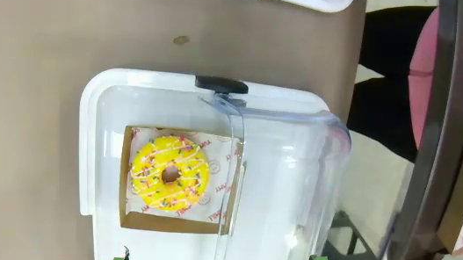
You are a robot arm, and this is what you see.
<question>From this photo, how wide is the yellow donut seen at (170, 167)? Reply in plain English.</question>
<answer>The width of the yellow donut seen at (170, 167) is 9.0 cm.</answer>
